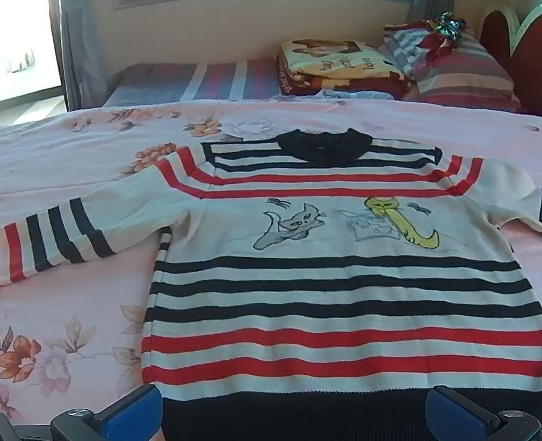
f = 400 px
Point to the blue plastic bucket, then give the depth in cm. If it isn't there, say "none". none
How far off is the folded blanket at pixel (339, 64) from whoever took this picture? A rough figure will do. If it isn't there, say "none". approximately 156 cm
Is there a bed in view? yes
Where in the image can you see the sweater? If it isn't there, say "none". (339, 290)
Please report the distance between the lens and point (205, 346). A rough figure will do. approximately 35 cm
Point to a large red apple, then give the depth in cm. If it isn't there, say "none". none
Please tell me the depth of point (298, 375) as seen from the camera. A rough figure will do. approximately 33 cm
